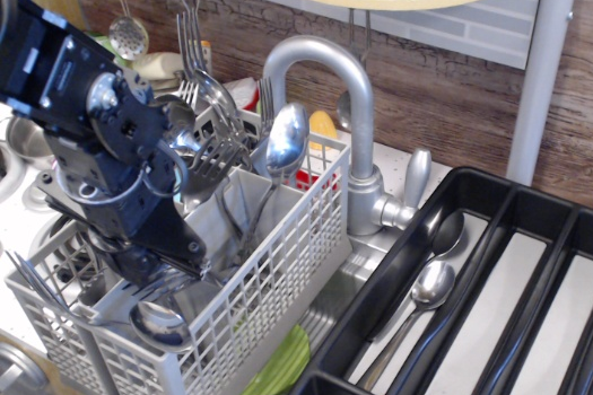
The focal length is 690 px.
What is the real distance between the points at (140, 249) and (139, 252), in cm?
0.1
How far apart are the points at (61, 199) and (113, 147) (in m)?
0.10
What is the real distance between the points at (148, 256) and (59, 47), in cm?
16.0
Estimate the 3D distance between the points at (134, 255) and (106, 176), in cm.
7.5
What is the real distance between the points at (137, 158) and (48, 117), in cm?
6.8
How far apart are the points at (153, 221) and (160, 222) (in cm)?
0.4
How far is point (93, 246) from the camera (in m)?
0.39
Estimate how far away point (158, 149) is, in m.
0.35
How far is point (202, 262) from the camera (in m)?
0.38
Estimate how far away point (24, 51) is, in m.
0.23
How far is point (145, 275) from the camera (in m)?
0.39
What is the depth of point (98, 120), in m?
0.27
